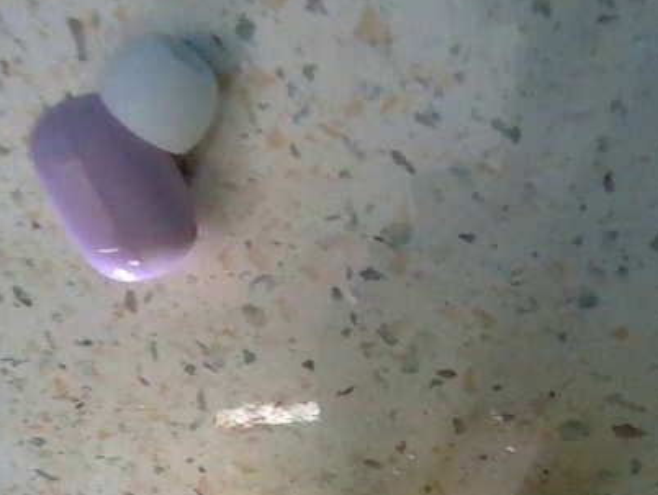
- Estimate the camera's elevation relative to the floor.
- 7 centimetres
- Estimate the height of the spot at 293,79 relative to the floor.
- 0 centimetres
